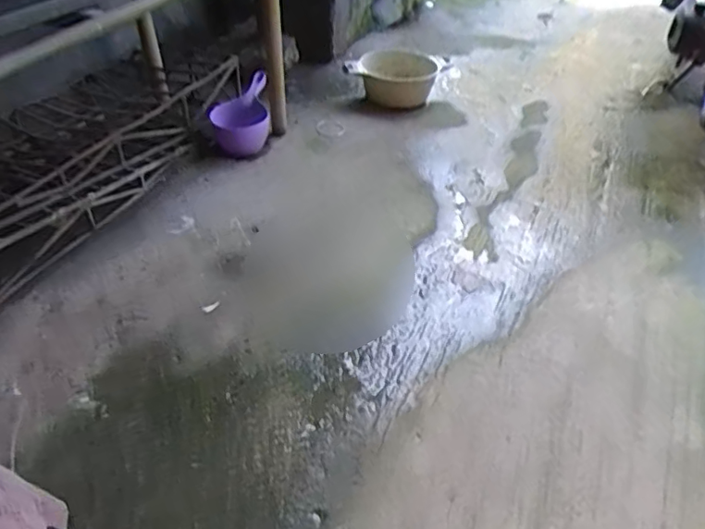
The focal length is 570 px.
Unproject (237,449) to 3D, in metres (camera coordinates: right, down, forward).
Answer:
(-0.175, 0.282, 0.873)

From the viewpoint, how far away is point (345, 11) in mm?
2146

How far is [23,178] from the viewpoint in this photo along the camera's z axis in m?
1.21

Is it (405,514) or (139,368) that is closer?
(405,514)

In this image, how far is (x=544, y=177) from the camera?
5.081 feet

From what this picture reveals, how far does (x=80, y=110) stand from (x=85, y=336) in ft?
2.46

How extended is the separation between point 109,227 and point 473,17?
1.79 meters

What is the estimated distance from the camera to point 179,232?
132.2 centimetres

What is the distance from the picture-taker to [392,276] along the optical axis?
1195 mm

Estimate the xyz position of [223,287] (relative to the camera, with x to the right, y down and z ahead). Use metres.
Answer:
(-0.261, 0.046, 1.160)

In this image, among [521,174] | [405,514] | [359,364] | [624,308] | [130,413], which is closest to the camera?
[405,514]

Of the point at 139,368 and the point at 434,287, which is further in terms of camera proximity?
the point at 434,287

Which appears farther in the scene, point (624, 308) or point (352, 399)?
point (624, 308)

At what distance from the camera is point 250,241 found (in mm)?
1279

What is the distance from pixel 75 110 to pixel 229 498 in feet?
3.73

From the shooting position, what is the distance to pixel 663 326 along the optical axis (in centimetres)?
109.8

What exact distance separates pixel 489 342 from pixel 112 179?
0.93 metres

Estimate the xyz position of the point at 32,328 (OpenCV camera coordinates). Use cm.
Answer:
(-59.2, 11.9, 106.4)

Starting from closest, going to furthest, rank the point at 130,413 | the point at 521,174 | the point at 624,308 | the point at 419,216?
the point at 130,413, the point at 624,308, the point at 419,216, the point at 521,174

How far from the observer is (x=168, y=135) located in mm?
1489

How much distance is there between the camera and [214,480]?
833mm

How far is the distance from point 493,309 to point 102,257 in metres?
0.83

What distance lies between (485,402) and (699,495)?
32.9cm
